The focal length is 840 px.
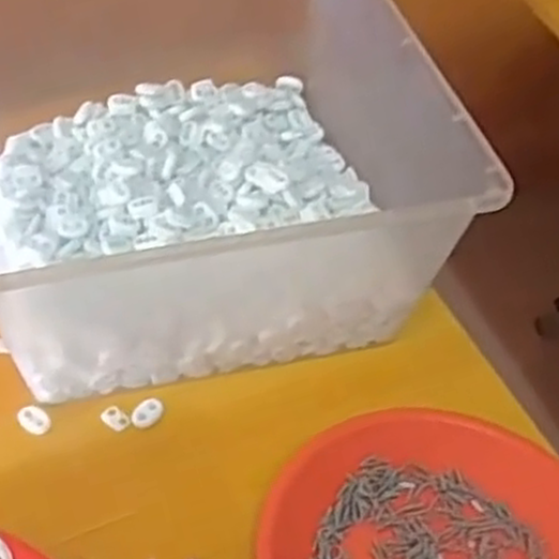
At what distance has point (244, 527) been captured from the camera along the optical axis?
1.545 ft

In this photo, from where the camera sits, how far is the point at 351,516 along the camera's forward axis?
480mm

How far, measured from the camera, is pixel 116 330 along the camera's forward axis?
1.655ft

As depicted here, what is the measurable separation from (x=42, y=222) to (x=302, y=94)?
238 mm

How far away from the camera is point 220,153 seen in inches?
24.89

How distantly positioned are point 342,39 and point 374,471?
31.0cm

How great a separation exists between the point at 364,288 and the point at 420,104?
116mm

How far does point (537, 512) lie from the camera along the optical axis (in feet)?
1.589

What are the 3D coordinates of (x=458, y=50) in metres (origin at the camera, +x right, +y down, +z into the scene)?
(0.213, -0.272, 1.099)

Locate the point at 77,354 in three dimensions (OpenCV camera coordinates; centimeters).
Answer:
(-12.0, 4.5, 48.8)

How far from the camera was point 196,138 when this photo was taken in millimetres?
637

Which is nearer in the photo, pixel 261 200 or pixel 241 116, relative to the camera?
pixel 261 200

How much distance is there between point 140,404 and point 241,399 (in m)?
0.064

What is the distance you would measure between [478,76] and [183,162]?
598mm

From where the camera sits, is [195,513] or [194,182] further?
[194,182]

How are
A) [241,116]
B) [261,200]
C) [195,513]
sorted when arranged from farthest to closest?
[241,116] > [261,200] > [195,513]

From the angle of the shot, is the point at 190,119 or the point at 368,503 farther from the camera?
the point at 190,119

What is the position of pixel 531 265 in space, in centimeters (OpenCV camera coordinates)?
(32.7, -1.4, 116.1)

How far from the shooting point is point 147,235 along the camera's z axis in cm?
57.1

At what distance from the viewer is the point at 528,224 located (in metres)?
1.139

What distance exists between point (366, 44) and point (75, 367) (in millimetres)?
295

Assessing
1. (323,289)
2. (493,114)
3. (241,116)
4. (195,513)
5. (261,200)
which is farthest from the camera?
(493,114)

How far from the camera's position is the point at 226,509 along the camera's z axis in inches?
18.87
